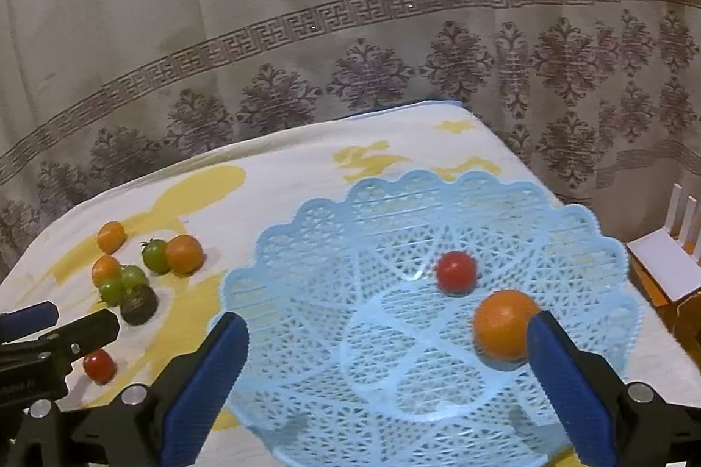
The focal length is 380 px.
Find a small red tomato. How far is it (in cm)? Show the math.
Location: (457, 267)
Edges: (456, 251), (456, 294)
Size in the image = 294 - 251 = 43 px
Real size ≈ 2.8 cm
Depth = focal length × real size / size in the image = 380 × 2.8 / 43 = 24.7 cm
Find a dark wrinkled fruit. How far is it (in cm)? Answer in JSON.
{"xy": [138, 303], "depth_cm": 27.3}
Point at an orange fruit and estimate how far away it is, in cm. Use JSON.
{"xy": [501, 317], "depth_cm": 17.7}
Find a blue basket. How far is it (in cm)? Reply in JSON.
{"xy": [365, 383], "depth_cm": 19.0}
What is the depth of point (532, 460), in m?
0.096
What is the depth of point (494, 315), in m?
0.179
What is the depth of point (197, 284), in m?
0.309
